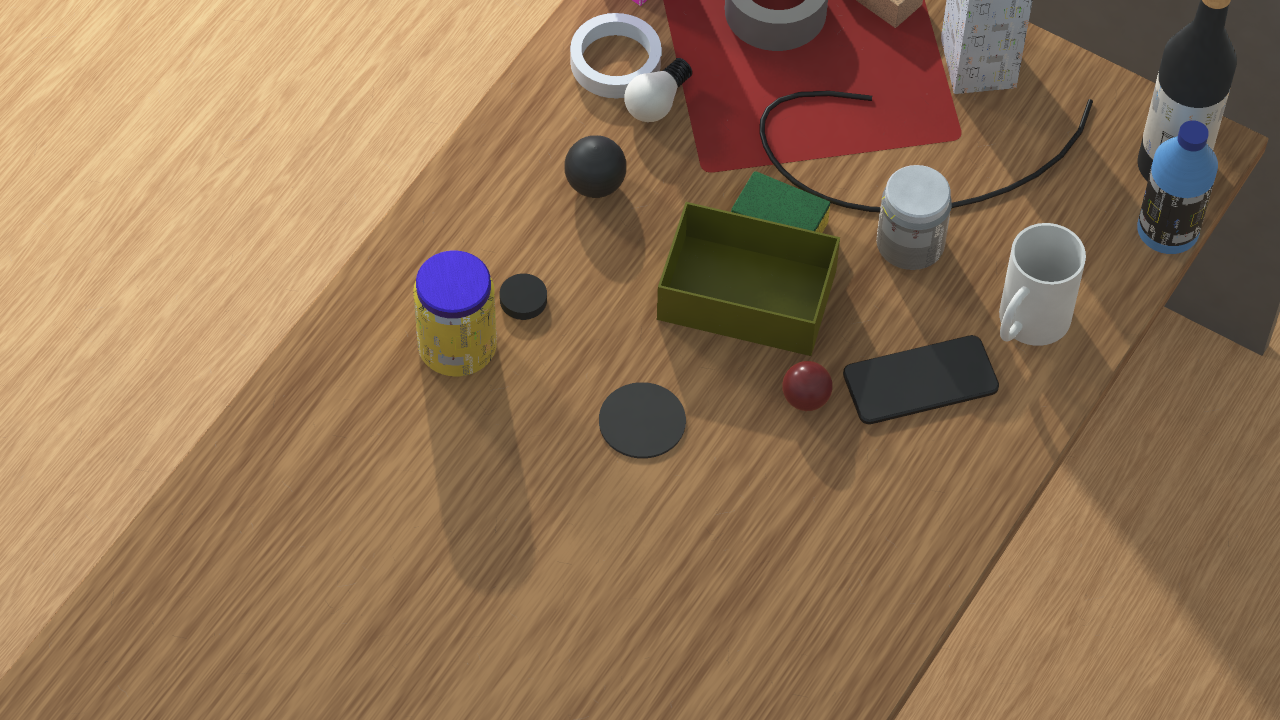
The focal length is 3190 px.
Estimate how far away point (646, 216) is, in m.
3.41
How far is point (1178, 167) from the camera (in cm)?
328.9
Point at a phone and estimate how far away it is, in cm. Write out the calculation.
Location: (920, 379)
Opposite edges: (851, 396), (990, 362)
Size in the image = √((990 − 851)² + (396 − 362)²) = 143 px
Actual size ≈ 15.1 cm
Distance from the camera = focal length × actual size ÷ size in the image = 3190 × 15.1 ÷ 143 = 336.8 cm
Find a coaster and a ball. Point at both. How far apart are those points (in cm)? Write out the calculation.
Coaster: pixel (642, 420), depth ≈ 327.1 cm
Ball: pixel (807, 386), depth ≈ 324.5 cm
Gap across the image ≈ 17.1 cm
Depth gap = 327.1 − 324.5 = 2.6 cm
Total distance = √(gap across the image² + depth gap²) = √(17.1² + 2.6²) = 17.3 cm
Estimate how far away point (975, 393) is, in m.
3.29
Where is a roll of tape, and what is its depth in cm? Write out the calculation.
Location: (610, 28)
Opposite edges: (570, 55), (660, 55)
Size in the image = 660 − 570 = 90 px
Actual size ≈ 9.9 cm
Distance from the camera = focal length × actual size ÷ size in the image = 3190 × 9.9 ÷ 90 = 350.9 cm
